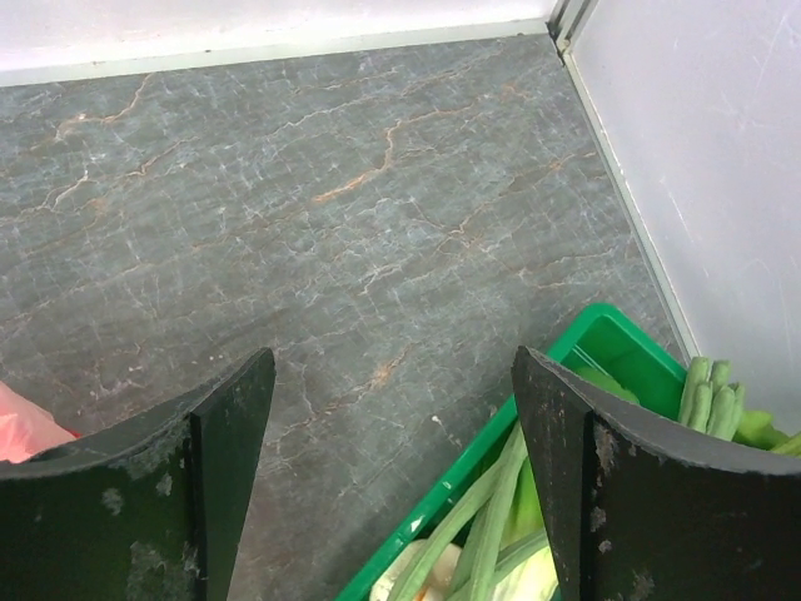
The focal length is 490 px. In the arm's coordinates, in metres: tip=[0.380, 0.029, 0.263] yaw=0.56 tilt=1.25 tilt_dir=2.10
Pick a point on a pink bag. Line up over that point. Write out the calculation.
Pink bag: at (29, 428)
Going straight down, the gripper lands at: (365, 438)
Offset right in the image ≈ -0.115 m
Offset up in the image ≈ -0.018 m (as if seen from straight overhead; perspective puts the point's pixel above the landing spot)
Image right, in the arm's axes = (cos(yaw), sin(yaw)) = (cos(0.56), sin(0.56)) = (0.847, 0.531)
Image up, in the arm's axes = (-sin(yaw), cos(yaw)) = (-0.531, 0.847)
Move = offset right × image right + offset up × image up = -0.115 × (0.847, 0.531) + (-0.018) × (-0.531, 0.847) = (-0.088, -0.076) m
New position = tip + move = (0.380, 0.029) + (-0.088, -0.076) = (0.292, -0.047) m
Length of the move = √((-0.088)² + (-0.076)²) = 0.116 m
Lined up before moving (within 0.02 m)? 0.116 ≥ 0.02, so no
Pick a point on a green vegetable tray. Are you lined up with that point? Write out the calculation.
Green vegetable tray: at (602, 338)
Going straight down, the gripper lands at: (365, 438)
Offset right in the image ≈ 0.184 m
Offset up in the image ≈ 0.071 m
Image right, in the arm's axes = (cos(yaw), sin(yaw)) = (cos(0.56), sin(0.56)) = (0.847, 0.531)
Image up, in the arm's axes = (-sin(yaw), cos(yaw)) = (-0.531, 0.847)
Move = offset right × image right + offset up × image up = 0.184 × (0.847, 0.531) + 0.071 × (-0.531, 0.847) = (0.118, 0.158) m
New position = tip + move = (0.380, 0.029) + (0.118, 0.158) = (0.498, 0.187) m
Length of the move = √(0.118² + 0.158²) = 0.197 m
Lined up (within 0.02 m)? 0.197 ≥ 0.02, so no
